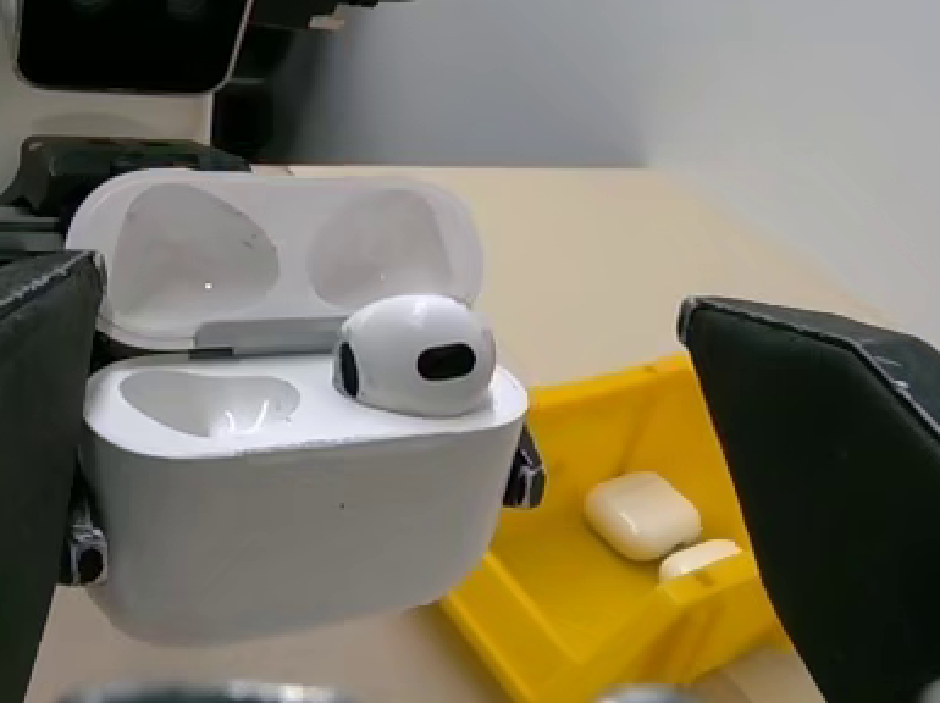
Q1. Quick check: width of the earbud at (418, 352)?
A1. roughly 19 mm

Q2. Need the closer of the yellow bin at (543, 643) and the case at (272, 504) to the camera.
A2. the case

